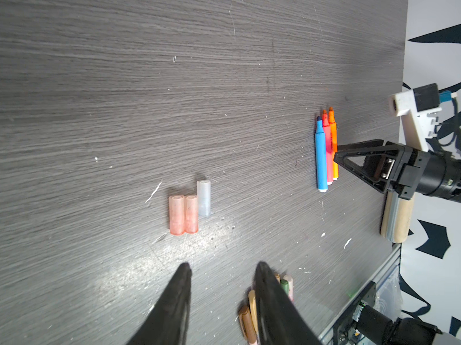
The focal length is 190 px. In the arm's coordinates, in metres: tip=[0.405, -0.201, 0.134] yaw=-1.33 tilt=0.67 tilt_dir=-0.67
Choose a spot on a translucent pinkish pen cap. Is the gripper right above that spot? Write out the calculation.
Translucent pinkish pen cap: pixel (175, 199)
Going straight down, the gripper lands at: (156, 210)
Offset right in the image ≈ 0.016 m
Offset up in the image ≈ 0.011 m
Image right, in the arm's axes = (cos(yaw), sin(yaw)) = (cos(-1.33), sin(-1.33)) = (0.238, -0.971)
Image up, in the arm's axes = (-sin(yaw), cos(yaw)) = (0.971, 0.238)
Move = offset right × image right + offset up × image up = 0.016 × (0.238, -0.971) + 0.011 × (0.971, 0.238) = (0.014, -0.013) m
Target = tip + move = (0.405, -0.201) + (0.014, -0.013) = (0.419, -0.214) m
Distance to move = √(0.014² + (-0.013)²) = 0.019 m
Lined up (within 0.02 m)? 0.019 < 0.02, so yes
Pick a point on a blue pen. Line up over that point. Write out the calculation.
Blue pen: pixel (319, 133)
Going straight down, the gripper lands at: (156, 210)
Offset right in the image ≈ 0.262 m
Offset up in the image ≈ 0.081 m
Image right, in the arm's axes = (cos(yaw), sin(yaw)) = (cos(-1.33), sin(-1.33)) = (0.238, -0.971)
Image up, in the arm's axes = (-sin(yaw), cos(yaw)) = (0.971, 0.238)
Move = offset right × image right + offset up × image up = 0.262 × (0.238, -0.971) + 0.081 × (0.971, 0.238) = (0.141, -0.235) m
Target = tip + move = (0.405, -0.201) + (0.141, -0.235) = (0.546, -0.436) m
Distance to move = √(0.141² + (-0.235)²) = 0.274 m
Lined up to begin with (within 0.02 m)? 0.274 ≥ 0.02, so no
